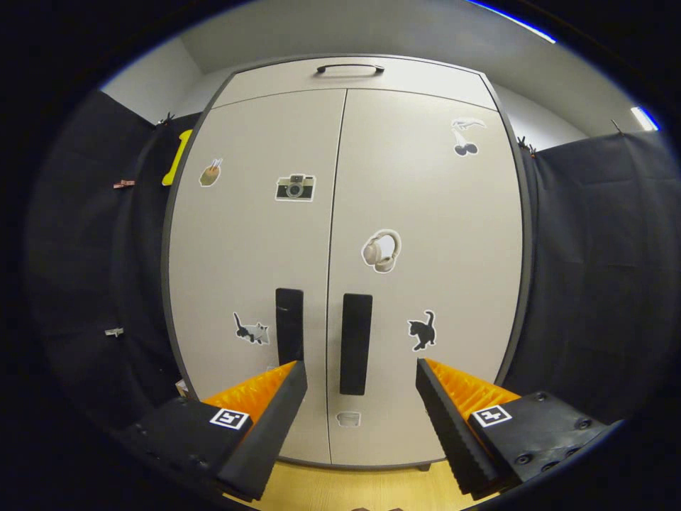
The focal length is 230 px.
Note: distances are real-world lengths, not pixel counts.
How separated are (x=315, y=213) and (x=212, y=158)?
19.6 cm

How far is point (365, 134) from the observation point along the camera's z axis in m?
0.25

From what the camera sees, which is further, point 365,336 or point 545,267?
point 545,267

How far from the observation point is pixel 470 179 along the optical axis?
0.787 ft

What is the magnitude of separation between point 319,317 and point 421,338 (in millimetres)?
126

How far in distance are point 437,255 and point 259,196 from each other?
0.23 metres

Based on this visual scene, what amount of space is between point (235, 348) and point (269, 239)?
0.18 meters

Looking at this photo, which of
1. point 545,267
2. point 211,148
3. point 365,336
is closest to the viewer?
point 365,336

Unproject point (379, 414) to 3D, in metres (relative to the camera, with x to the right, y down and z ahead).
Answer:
(0.050, 0.260, 0.251)

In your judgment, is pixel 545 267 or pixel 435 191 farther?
pixel 545 267

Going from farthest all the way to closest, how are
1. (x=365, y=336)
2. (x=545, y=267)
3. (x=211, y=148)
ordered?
(x=545, y=267) > (x=211, y=148) > (x=365, y=336)

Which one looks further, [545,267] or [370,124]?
[545,267]

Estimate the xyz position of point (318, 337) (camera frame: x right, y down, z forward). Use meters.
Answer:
(-0.027, 0.111, 0.256)

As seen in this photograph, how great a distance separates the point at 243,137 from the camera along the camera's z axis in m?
0.27

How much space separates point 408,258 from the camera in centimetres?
24.7

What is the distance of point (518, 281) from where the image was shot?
0.756ft

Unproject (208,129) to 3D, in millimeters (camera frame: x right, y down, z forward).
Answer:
(-223, -234, 273)

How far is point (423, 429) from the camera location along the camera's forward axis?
24.7 cm

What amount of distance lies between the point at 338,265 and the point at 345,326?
0.254 feet

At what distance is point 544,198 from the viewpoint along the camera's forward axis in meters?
0.74

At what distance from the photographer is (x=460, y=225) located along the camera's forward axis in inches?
9.50

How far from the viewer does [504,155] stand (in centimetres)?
23.3

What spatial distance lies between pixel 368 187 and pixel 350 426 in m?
0.39
